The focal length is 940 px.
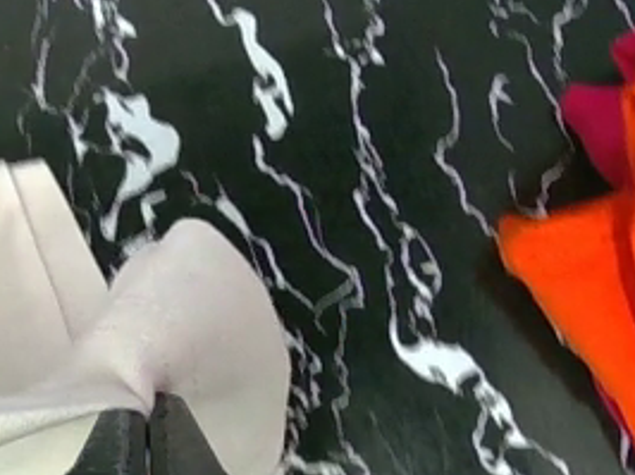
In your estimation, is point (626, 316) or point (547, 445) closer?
point (626, 316)

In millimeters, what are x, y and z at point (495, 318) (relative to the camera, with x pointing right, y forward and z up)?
(63, 355, -30)

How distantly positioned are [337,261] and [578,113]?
0.333 feet

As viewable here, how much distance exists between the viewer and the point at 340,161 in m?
0.362

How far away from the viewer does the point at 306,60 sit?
1.209 ft

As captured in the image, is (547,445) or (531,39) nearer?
(547,445)

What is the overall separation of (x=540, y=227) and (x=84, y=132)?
170mm

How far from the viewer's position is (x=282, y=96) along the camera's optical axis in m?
0.365

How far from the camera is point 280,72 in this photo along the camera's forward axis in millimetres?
367

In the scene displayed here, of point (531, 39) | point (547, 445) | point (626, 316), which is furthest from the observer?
point (531, 39)

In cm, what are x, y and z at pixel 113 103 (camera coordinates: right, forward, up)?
(-8.0, 36.1, 5.2)

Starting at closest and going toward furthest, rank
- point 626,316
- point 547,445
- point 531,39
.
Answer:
1. point 626,316
2. point 547,445
3. point 531,39

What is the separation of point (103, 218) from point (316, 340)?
0.305 ft

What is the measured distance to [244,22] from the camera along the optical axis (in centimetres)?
37.0

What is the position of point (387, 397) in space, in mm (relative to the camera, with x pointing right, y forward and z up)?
(25, 347, -58)

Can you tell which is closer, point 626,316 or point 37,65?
point 626,316

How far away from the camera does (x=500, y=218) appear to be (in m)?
0.360

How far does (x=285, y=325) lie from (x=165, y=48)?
0.118m

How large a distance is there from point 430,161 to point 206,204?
85mm

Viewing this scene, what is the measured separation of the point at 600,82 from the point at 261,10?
0.130 m

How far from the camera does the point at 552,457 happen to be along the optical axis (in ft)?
1.137

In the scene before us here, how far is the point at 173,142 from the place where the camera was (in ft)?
1.181

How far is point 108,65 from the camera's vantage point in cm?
36.4
